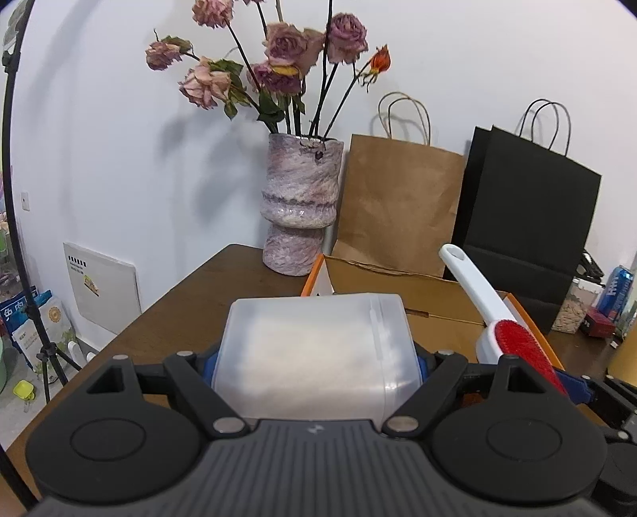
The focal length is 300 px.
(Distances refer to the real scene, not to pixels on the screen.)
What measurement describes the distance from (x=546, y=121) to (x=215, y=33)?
2.358ft

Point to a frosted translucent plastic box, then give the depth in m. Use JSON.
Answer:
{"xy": [315, 353], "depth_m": 0.109}

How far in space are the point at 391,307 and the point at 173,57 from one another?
531 mm

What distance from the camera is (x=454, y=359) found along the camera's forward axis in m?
0.095

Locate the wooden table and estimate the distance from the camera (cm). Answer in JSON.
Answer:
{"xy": [190, 302], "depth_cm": 40.7}

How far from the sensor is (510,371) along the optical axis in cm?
8.1

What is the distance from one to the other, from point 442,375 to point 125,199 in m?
0.860

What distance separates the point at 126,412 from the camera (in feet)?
0.179

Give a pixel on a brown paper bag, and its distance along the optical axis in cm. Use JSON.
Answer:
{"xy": [398, 207], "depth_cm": 48.7}

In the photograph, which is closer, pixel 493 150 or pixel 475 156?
pixel 493 150

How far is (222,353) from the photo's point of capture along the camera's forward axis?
11.0 cm

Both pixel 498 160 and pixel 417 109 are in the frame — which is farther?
pixel 417 109

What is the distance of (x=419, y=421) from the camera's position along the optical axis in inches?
2.37

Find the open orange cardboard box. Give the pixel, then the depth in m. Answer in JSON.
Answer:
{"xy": [450, 310], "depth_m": 0.459}

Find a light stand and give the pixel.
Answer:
(7,159)

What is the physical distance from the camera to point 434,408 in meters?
0.065

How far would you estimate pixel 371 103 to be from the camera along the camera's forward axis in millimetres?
487

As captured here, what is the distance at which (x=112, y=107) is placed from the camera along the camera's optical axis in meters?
0.585

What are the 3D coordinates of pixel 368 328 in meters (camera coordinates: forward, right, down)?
(0.120, 0.021, 0.026)

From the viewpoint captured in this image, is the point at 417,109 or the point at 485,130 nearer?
the point at 485,130

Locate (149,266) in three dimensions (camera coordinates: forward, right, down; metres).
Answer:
(0.752, -0.478, 0.001)

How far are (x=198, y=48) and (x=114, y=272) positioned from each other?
0.699 meters

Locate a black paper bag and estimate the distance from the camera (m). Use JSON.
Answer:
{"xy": [525, 214], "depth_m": 0.400}
